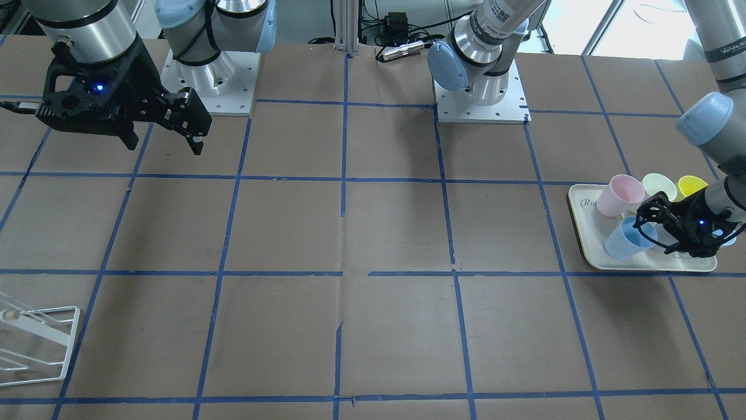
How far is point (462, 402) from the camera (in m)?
0.740
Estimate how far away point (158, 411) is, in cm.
71.1
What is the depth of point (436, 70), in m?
0.935
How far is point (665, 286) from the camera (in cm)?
86.9
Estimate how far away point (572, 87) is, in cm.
116.0
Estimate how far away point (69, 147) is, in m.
0.984
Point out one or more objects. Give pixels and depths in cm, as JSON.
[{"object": "black power adapter", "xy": [396, 23], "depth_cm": 226.8}, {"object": "yellow plastic cup", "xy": [688, 185], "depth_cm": 93.5}, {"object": "white wire rack", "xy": [59, 325], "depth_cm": 76.8}, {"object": "cream plastic tray", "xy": [592, 227], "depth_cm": 93.6}, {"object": "silver metal cylinder", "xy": [402, 50], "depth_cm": 118.0}, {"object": "aluminium frame post", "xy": [346, 39], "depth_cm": 115.8}]
